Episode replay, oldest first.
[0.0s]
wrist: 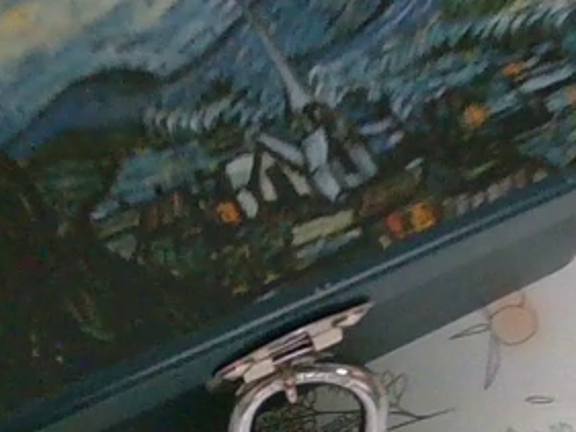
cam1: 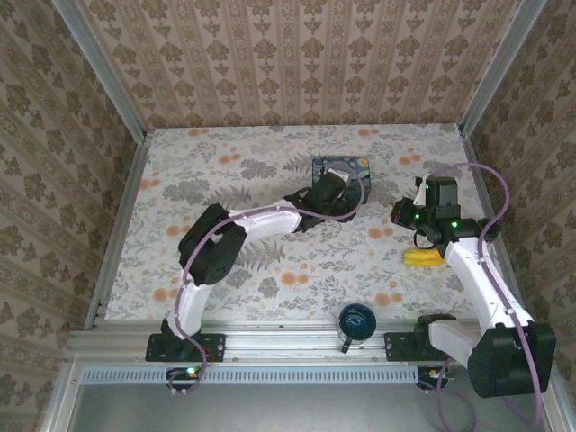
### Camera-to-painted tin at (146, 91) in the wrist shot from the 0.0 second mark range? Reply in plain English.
The depth is 107 mm.

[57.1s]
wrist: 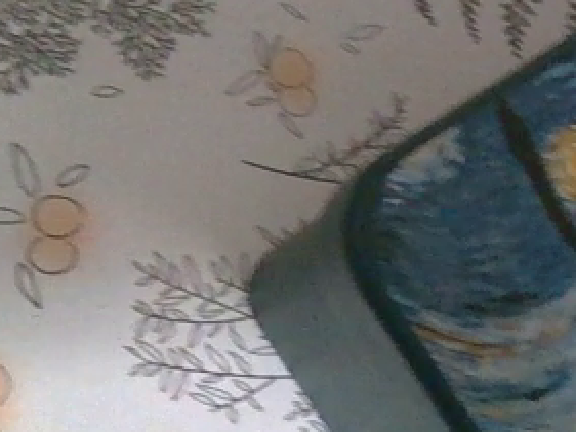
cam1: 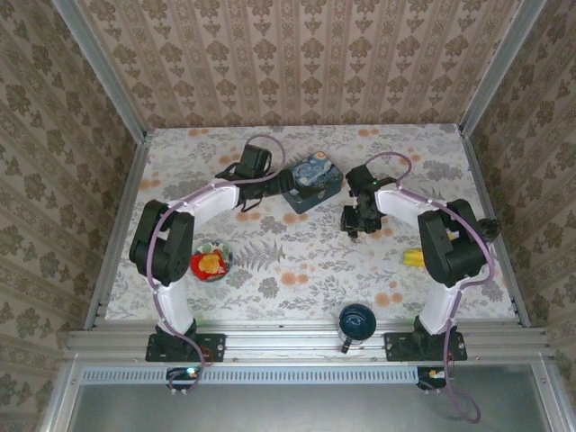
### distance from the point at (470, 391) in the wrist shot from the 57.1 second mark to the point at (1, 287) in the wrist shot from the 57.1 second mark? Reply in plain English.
Around 100 mm.

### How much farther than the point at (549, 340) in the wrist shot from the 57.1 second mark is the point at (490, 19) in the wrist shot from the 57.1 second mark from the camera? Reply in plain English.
by 98 mm

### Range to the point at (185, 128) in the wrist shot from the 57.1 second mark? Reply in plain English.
Somewhere near 181 mm.

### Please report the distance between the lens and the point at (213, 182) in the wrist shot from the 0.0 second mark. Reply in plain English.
The point at (213, 182) in the wrist shot from the 0.0 second mark sits about 102 mm away.

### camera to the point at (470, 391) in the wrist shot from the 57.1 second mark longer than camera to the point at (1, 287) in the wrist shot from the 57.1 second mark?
no

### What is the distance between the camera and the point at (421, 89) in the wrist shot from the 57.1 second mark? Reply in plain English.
Looks like 198 mm.

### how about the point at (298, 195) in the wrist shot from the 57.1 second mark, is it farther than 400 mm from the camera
no

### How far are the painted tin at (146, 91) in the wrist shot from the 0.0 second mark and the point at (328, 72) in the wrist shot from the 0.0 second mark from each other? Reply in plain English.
Approximately 24 mm.

